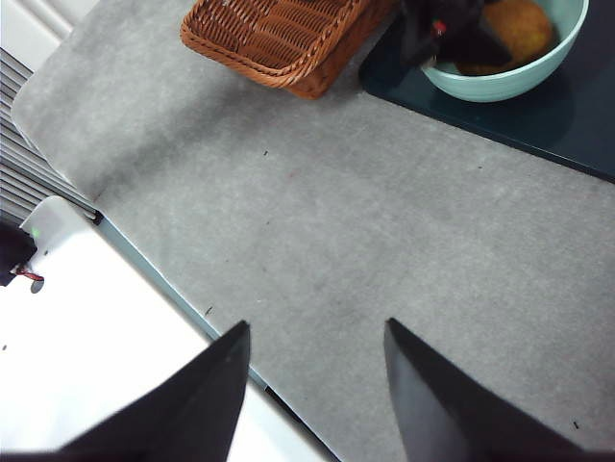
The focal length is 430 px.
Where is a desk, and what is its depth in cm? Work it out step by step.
Location: (365, 242)
Edge pixels: (266, 380), (393, 105)
Span in pixels = sqrt((393 - 266)^2 + (380 - 105)^2) = 303 px
Real span: about 25.4 cm
Depth = focal length * real span / span in pixels = 430 * 25.4 / 303 = 36.0 cm
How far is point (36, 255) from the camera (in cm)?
48.9
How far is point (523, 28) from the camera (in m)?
0.305
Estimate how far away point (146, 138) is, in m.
0.503
